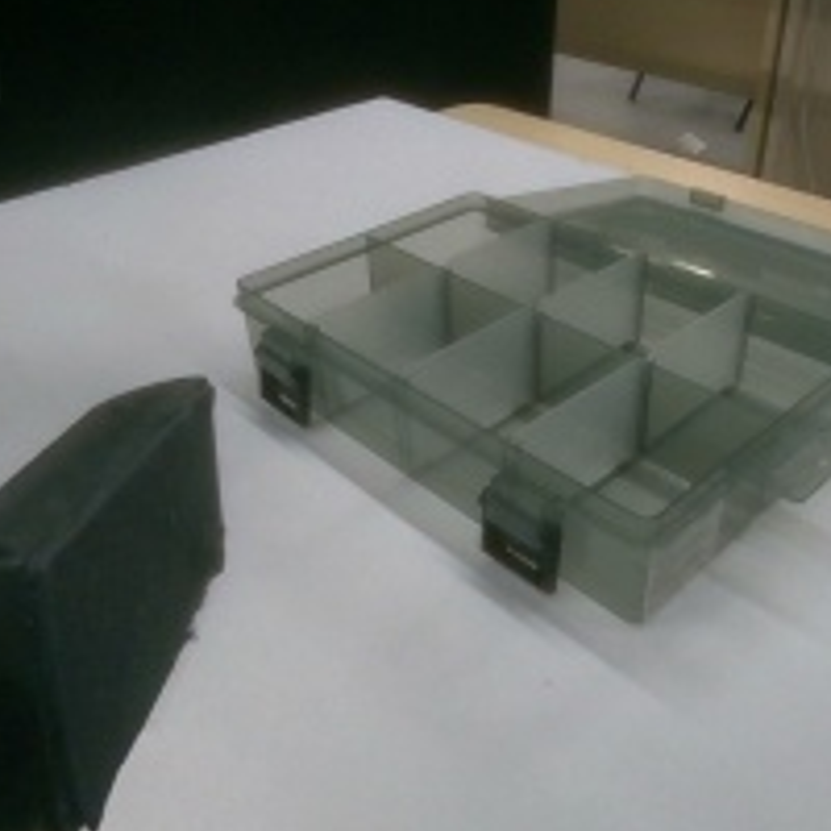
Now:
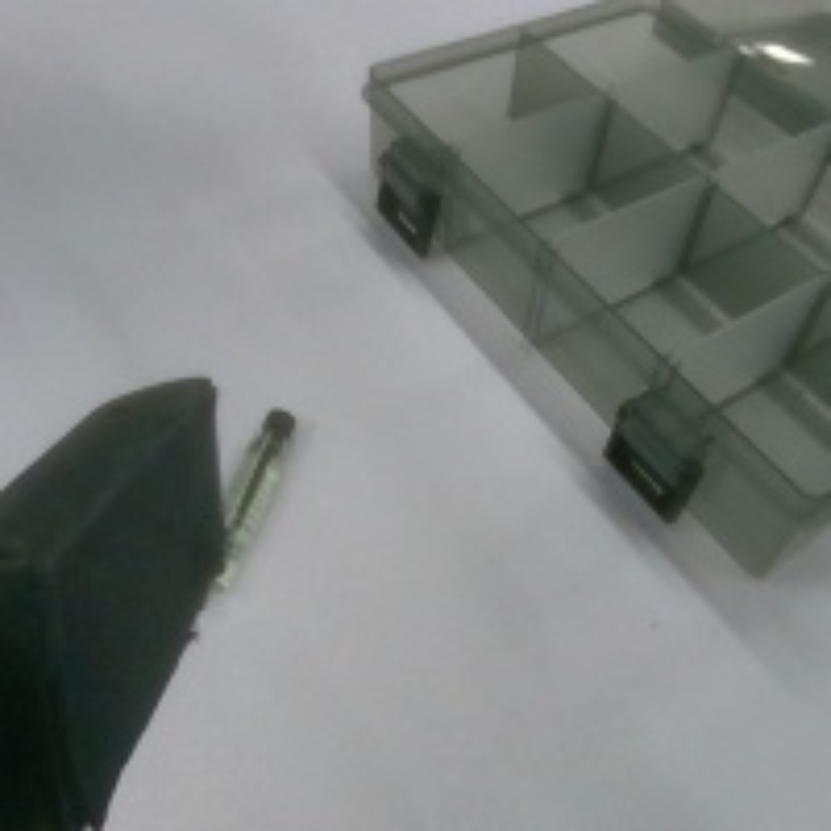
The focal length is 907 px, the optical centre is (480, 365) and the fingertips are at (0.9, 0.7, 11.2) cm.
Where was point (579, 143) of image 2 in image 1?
[428, 310]
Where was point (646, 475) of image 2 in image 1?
[519, 555]
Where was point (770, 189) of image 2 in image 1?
[597, 317]
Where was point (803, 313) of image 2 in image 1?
[636, 399]
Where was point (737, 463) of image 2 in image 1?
[590, 515]
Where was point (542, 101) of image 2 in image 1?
[387, 281]
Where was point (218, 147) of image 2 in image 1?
[112, 376]
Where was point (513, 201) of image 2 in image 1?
[371, 355]
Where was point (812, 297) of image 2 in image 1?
[636, 381]
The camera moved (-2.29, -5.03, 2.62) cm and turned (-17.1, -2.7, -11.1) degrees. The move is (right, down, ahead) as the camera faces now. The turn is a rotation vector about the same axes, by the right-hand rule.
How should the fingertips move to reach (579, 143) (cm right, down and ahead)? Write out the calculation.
In image 1: (428, 310)
Lens distortion: small
Corrected for the turn = (428, 310) rotated by (17.1, 2.7, 11.1) degrees = (509, 21)
Shift in y = 21 - 143 = -122 px
Pixels from centre = 21 - 365 = -344 px
Depth = (focal length * move down - pixels from centre * move ahead) / shift = (907 * (-5.03) - (-344) * 2.62) / (-122) = (-4562.21 - (-901.28)) / (-122) = -3660.93 / (-122) = 30.0 cm
Right of the camera = (x - centre x) * depth / focal length = (579 - 480) * 30.0 / 907 = 3.3 cm
Down from the camera = (y - centre y) * depth / focal length = (143 - 365) * 30.0 / 907 = -7.3 cm
Offset = (right, down, depth) - fingertips = (3.3, -7.3, 30.0) - (0.9, 0.7, 11.2) = (2.4, -8.0, 18.8) cm
Between the fingers? no
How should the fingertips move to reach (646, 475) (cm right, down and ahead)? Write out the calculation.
In image 1: (519, 555)
Lens distortion: small
Corrected for the turn = (519, 555) rotated by (17.1, 2.7, 11.1) degrees = (550, 291)
Shift in y = 291 - 475 = -184 px
Pixels from centre = 291 - 365 = -74 px
Depth = (focal length * move down - pixels from centre * move ahead) / shift = (907 * (-5.03) - (-74) * 2.62) / (-184) = (-4562.21 - (-193.88)) / (-184) = -4368.33 / (-184) = 23.7 cm
Right of the camera = (x - centre x) * depth / focal length = (646 - 480) * 23.7 / 907 = 4.3 cm
Down from the camera = (y - centre y) * depth / focal length = (475 - 365) * 23.7 / 907 = 2.9 cm
Offset = (right, down, depth) - fingertips = (4.3, 2.9, 23.7) - (0.9, 0.7, 11.2) = (3.4, 2.2, 12.5) cm
Between the fingers? no
